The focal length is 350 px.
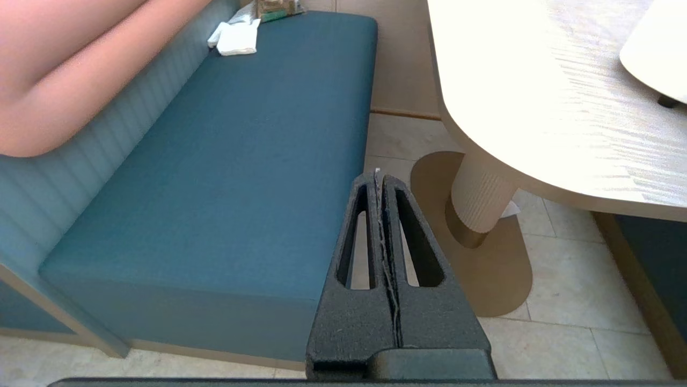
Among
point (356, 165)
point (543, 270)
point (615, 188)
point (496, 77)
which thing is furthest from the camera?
point (543, 270)

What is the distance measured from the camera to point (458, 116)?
0.41 meters

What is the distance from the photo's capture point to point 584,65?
522 mm

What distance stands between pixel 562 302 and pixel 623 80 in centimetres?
69.8

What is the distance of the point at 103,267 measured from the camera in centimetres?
52.1

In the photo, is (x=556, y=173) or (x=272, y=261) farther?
(x=272, y=261)

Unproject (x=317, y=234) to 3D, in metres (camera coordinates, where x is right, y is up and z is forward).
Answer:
(-0.044, -0.055, 0.559)

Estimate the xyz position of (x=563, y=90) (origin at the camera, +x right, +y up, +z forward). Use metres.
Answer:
(0.297, 0.149, 0.470)

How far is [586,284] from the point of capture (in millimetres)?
1017

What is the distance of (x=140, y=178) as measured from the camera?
2.094 feet

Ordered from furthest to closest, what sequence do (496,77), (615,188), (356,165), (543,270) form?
1. (543,270)
2. (356,165)
3. (496,77)
4. (615,188)

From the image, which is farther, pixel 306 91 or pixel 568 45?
pixel 306 91

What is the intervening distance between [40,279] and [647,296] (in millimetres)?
1364

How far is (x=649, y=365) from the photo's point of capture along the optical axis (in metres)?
0.87

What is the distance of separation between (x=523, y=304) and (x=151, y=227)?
37.09 inches

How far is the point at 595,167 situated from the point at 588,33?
386 mm

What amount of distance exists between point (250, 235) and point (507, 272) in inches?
31.32

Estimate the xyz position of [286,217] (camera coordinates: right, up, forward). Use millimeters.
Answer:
(-97, -29, 579)

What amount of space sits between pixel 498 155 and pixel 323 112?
1.599 ft

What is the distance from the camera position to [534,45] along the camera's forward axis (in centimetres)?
55.6

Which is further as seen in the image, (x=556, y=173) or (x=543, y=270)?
(x=543, y=270)

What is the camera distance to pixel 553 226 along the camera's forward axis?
1.16 meters

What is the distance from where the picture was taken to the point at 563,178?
34.5cm
